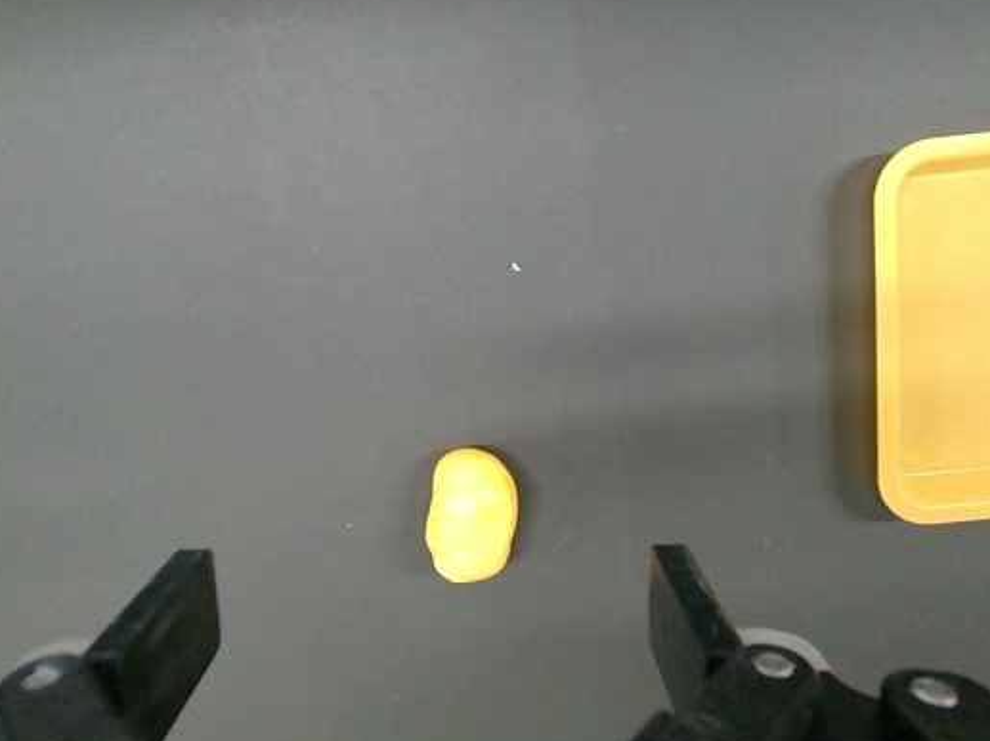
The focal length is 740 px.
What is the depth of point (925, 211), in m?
0.494
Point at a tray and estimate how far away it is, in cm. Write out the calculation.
Position in the image: (979, 212)
Edges: (981, 134), (981, 518)
Apparent span = 518 - 134 = 384 px
Real span ≈ 26.2 cm
Distance = focal length × real span / apparent span = 740 × 26.2 / 384 = 50.5 cm
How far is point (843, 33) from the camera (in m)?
0.483
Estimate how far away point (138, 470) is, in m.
0.539
